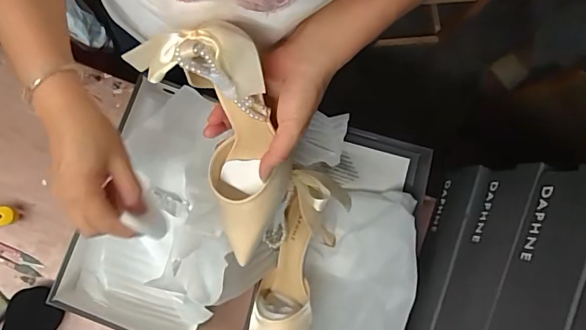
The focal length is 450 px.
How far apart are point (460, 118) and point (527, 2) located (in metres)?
0.38

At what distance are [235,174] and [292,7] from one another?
190 millimetres

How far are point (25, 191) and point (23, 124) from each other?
3.76 inches

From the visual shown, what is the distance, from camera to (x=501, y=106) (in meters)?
1.37

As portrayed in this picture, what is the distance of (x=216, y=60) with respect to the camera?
1.128 ft

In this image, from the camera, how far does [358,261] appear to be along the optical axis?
611 mm

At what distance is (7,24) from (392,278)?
494 mm

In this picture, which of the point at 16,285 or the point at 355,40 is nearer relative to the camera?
the point at 355,40

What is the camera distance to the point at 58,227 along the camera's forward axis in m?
0.59

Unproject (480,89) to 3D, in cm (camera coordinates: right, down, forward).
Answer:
(54.8, -23.4, 144.3)

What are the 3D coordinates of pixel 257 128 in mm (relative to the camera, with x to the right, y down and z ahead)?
(-36, -36, 432)

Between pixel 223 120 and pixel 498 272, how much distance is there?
309 millimetres

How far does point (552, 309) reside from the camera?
15.87 inches

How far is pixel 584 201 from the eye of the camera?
0.42 m

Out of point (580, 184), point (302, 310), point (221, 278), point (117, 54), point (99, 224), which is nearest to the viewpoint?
point (99, 224)

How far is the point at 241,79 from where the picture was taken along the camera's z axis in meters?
0.36

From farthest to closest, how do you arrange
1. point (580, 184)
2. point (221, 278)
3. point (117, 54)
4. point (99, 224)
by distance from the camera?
point (117, 54), point (221, 278), point (580, 184), point (99, 224)

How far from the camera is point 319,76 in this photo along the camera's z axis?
402mm

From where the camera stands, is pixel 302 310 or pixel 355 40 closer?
pixel 355 40

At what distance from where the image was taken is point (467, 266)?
54.8 centimetres

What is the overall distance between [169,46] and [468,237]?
40.7cm

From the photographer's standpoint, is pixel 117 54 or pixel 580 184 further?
pixel 117 54

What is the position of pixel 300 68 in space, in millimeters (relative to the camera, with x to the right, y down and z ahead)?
(5, -87, 404)
